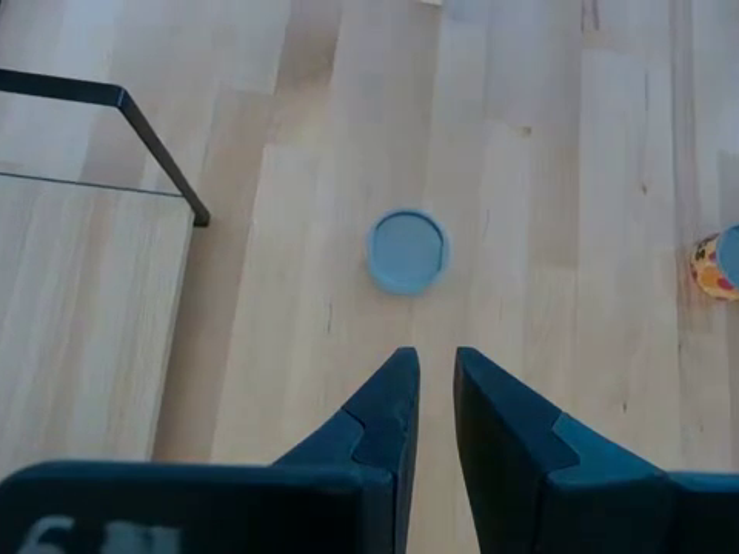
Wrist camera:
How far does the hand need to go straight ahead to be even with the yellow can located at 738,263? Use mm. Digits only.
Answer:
310
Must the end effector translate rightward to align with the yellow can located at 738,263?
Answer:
yes
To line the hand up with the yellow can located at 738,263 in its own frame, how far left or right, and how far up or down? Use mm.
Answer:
right: 291, down: 75
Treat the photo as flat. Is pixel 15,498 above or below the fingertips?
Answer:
below
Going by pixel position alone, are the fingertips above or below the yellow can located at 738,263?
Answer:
below
